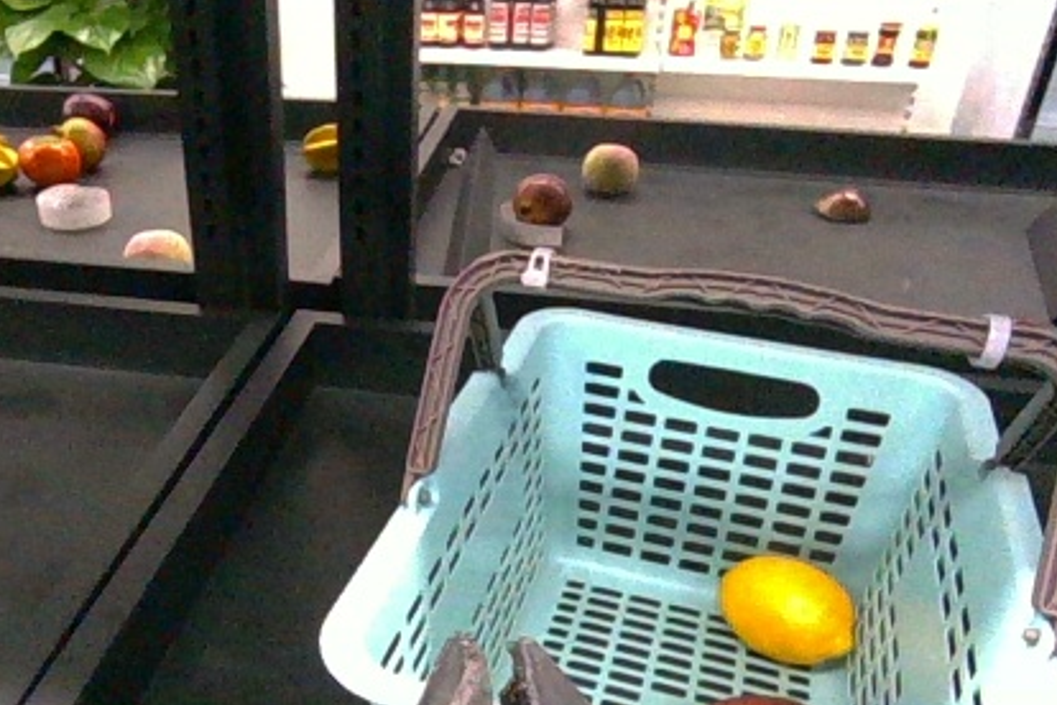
the lemon at pixel (787, 611) width across (centimetres) = 7.9
point-to-point distance the lemon at pixel (787, 611)–the black post at pixel (374, 70) (centimetres) = 56.8
